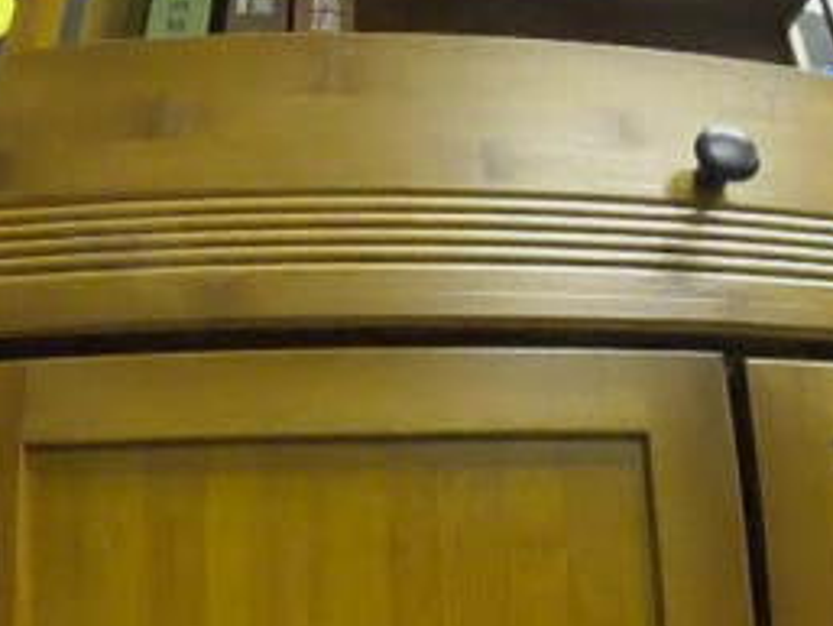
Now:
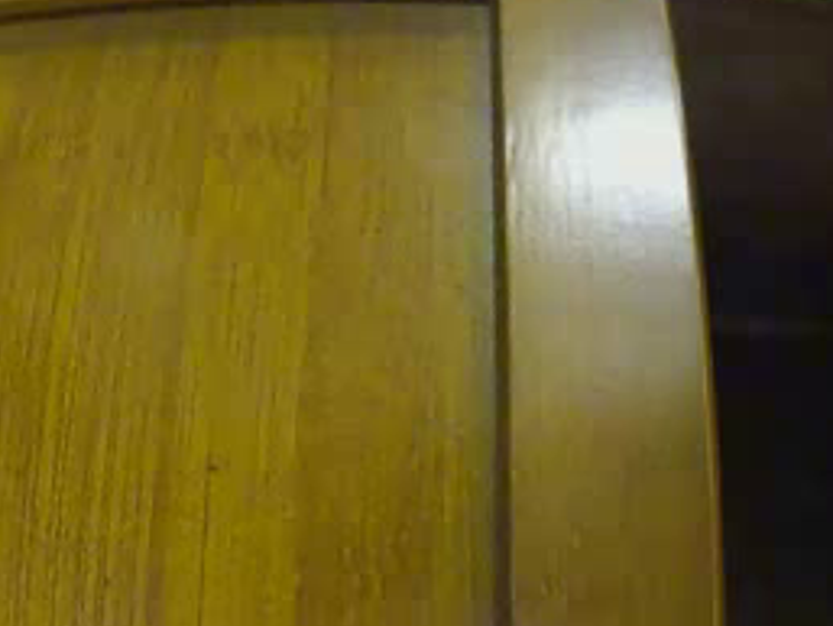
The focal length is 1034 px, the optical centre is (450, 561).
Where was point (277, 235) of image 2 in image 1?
[551, 600]
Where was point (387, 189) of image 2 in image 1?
[602, 572]
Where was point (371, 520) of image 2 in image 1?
out of view
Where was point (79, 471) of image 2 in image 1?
out of view
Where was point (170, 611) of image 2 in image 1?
out of view
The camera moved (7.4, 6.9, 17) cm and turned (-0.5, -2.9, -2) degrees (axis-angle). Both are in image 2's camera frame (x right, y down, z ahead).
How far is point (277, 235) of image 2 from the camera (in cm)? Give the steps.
In image 1: (551, 600)
Lens distortion: too large to triangulate
Estimated depth ≈ 15.2 cm
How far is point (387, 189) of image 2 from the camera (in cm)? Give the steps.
In image 1: (602, 572)
Lens distortion: too large to triangulate
Estimated depth ≈ 15.4 cm
